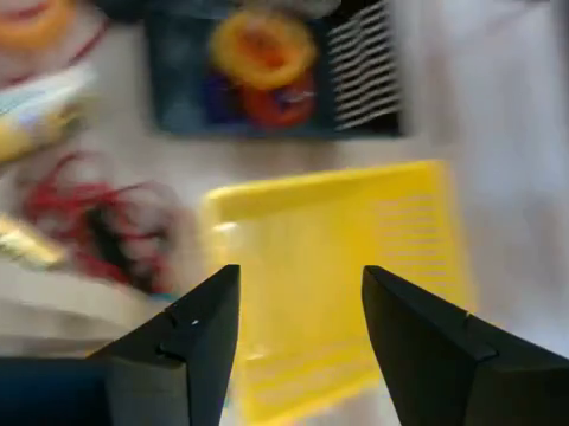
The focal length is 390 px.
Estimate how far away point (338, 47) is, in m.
0.269
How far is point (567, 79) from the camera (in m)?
0.392
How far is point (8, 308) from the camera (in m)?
0.154
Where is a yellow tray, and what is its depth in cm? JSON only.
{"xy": [308, 226], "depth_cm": 25.2}
